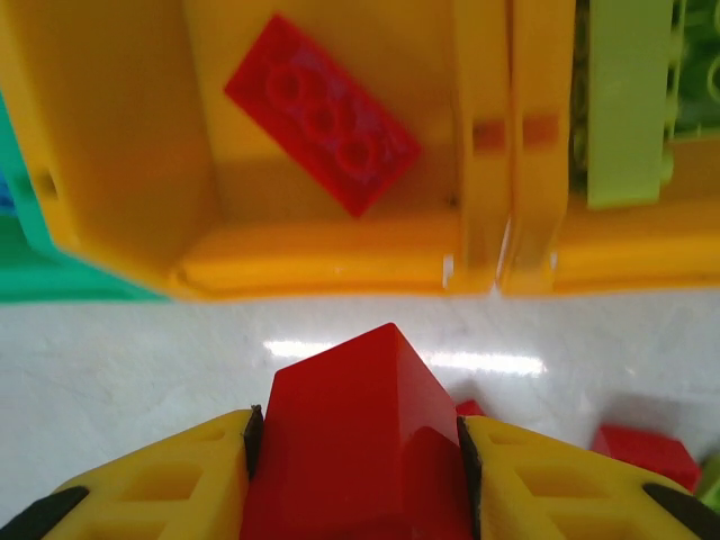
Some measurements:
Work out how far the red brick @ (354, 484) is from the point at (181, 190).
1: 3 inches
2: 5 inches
2
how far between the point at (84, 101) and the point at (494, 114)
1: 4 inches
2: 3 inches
1
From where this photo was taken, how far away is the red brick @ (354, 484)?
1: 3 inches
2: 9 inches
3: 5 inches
1
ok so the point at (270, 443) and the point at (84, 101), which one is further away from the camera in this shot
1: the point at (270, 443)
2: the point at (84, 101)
2
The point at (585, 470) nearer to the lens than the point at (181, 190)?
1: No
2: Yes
2
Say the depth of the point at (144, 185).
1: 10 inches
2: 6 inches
2
